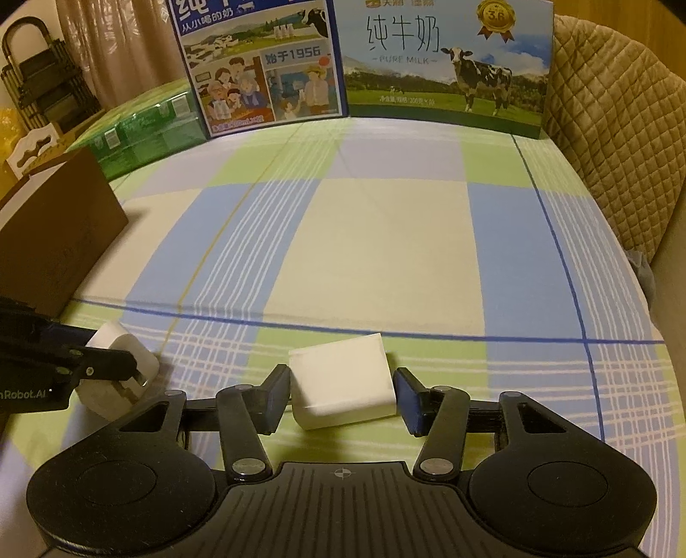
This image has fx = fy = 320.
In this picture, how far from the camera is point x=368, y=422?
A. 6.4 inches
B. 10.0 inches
A

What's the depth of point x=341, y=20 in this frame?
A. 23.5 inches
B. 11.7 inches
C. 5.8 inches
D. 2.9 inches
B

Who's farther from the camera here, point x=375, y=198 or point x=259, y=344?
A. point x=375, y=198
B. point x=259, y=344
A

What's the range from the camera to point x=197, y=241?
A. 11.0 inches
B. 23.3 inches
A

